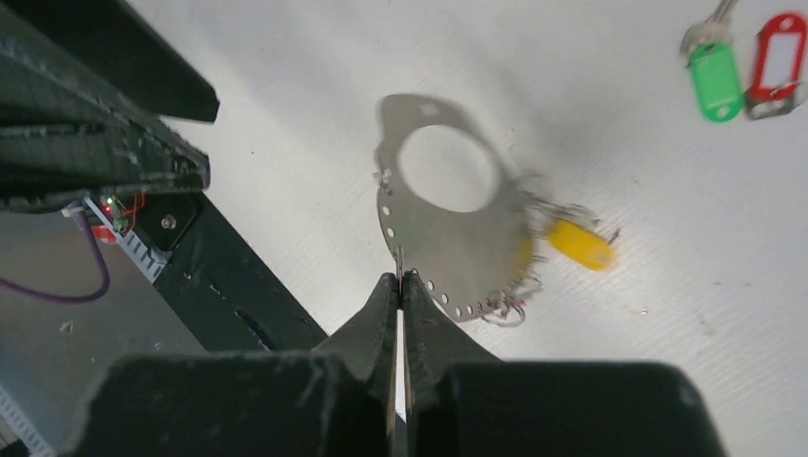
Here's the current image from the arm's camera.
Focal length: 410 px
What is the distance between the camera and the green key @ (719, 92) in centimetres? A rough figure will do. Digits only.
25
From this photo, how wide is the yellow key @ (574, 240) in centimetres? A rough figure will do. Digits only.
2
In this picture, how far from the camera is the yellow key @ (574, 240) in centimetres? A rough figure will do. Digits only.
29
